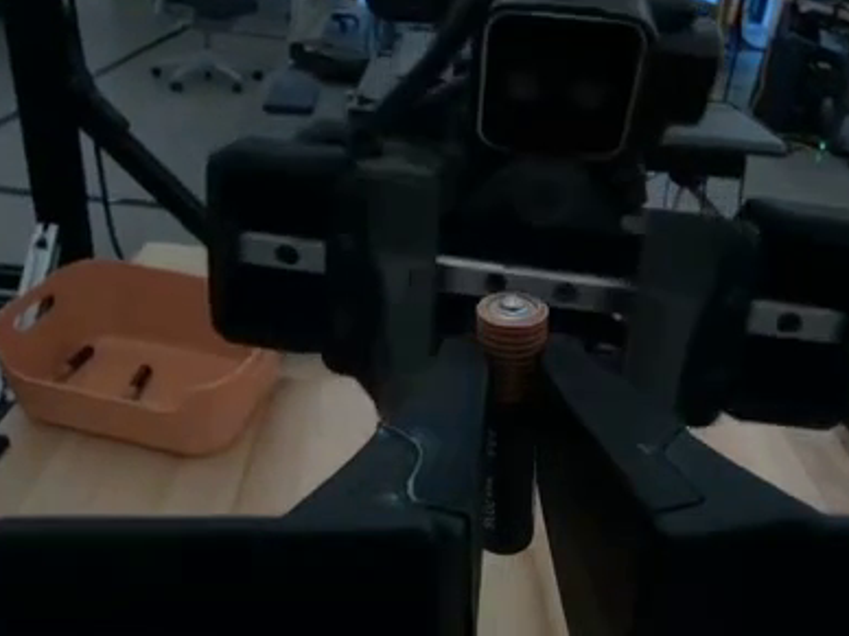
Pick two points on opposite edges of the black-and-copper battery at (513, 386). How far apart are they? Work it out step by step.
Actual size ≈ 3.8 cm
Endpoints: (513, 293), (513, 551)
Size in pixels = 551 - 293 = 258 px
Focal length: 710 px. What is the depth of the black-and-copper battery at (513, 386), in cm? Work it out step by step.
Distance = focal length · actual size / size in pixels = 710 · 3.8 / 258 = 10.5 cm
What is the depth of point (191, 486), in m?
0.51
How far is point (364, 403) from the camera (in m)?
0.62
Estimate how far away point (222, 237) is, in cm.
20.1
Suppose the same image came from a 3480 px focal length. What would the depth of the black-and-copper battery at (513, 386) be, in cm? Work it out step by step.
Distance = focal length · actual size / size in pixels = 3480 · 3.8 / 258 = 51.3 cm
